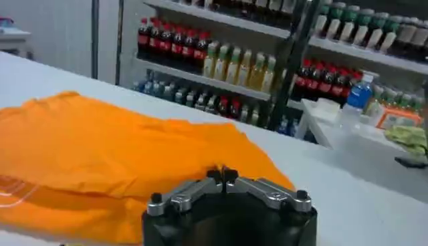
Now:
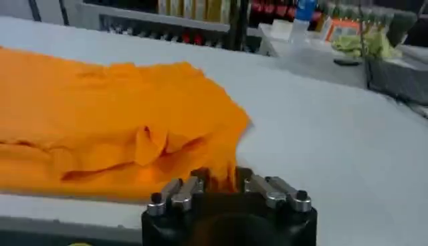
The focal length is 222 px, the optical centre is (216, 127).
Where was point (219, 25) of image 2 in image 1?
[259, 93]
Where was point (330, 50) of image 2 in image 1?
[385, 141]
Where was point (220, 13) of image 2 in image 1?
[262, 83]
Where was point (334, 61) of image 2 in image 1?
[396, 159]
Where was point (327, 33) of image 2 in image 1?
[379, 119]
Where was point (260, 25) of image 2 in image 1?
[303, 100]
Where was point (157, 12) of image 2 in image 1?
[201, 74]
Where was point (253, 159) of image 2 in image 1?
out of view
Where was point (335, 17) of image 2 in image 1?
[383, 101]
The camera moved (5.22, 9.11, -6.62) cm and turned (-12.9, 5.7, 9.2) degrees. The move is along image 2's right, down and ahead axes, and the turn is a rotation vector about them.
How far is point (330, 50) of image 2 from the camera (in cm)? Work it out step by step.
Same point in image 1: (385, 141)
Lens distortion: small
Without the rotation = (385, 141) rotated by (12.9, -5.7, -9.2) degrees = (352, 67)
Disparity in x = 352 − 330 = 22 px
Pixels from centre = 352 − 216 = 136 px
Depth = (focal length × move right − pixels from centre × move ahead) / disparity = (222 × 5.22 − 136 × (-6.62)) / 22 = (1158.84 − (-900.32)) / 22 = 2059.16 / 22 = 93.6 cm
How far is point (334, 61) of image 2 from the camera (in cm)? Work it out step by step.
Same point in image 1: (396, 159)
Lens distortion: small
Without the rotation = (396, 159) rotated by (12.9, -5.7, -9.2) degrees = (362, 83)
Disparity in x = 362 − 334 = 28 px
Pixels from centre = 362 − 216 = 146 px
Depth = (focal length × move right − pixels from centre × move ahead) / disparity = (222 × 5.22 − 146 × (-6.62)) / 28 = (1158.84 − (-966.52)) / 28 = 2125.36 / 28 = 75.9 cm
